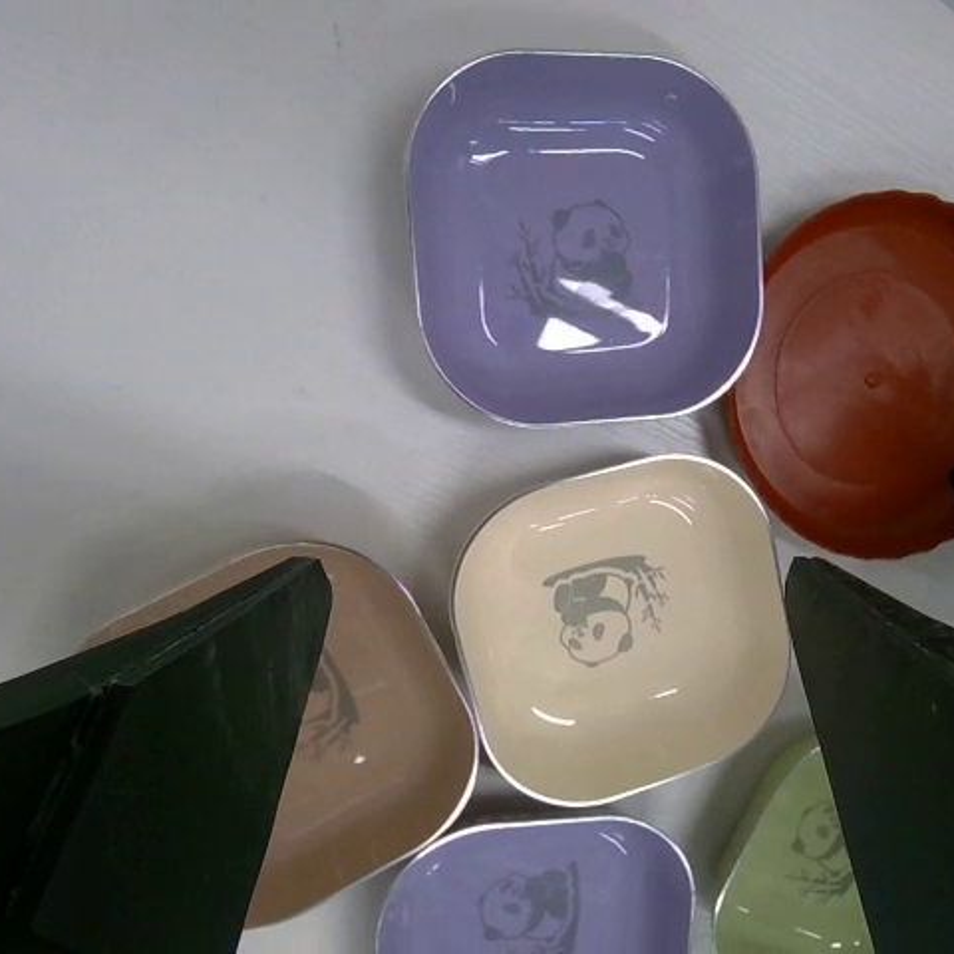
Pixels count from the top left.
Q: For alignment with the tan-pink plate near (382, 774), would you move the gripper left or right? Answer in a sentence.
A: I'd say left.
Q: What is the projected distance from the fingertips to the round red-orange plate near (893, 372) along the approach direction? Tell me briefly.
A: About 0.203 m, forward only.
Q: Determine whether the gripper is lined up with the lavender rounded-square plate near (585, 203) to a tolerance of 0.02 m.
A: No
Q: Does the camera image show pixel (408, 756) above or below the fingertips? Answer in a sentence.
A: Pixel (408, 756) appears below the fingertips in the camera image.
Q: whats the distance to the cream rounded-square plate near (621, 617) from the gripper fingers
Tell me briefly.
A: approx 0.220 m
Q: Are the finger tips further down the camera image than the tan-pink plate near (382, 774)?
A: No.
